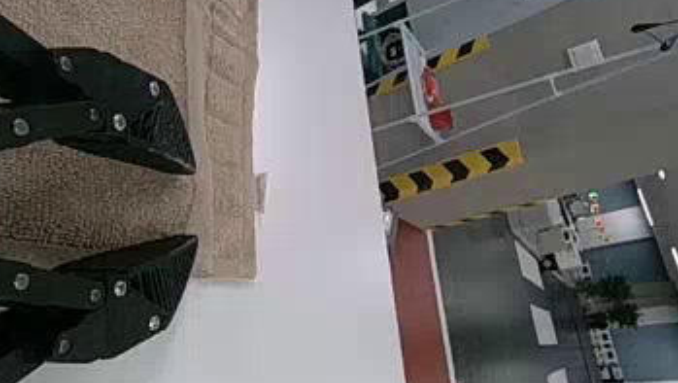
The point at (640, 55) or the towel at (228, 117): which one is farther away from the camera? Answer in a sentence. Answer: Of the point at (640, 55) and the towel at (228, 117), the one with the larger depth is the point at (640, 55).
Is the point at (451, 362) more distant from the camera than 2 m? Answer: yes
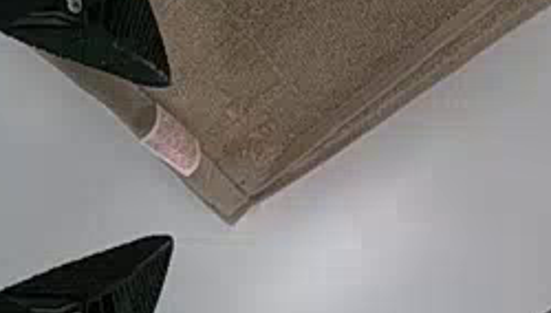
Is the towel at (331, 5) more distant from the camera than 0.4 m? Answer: no
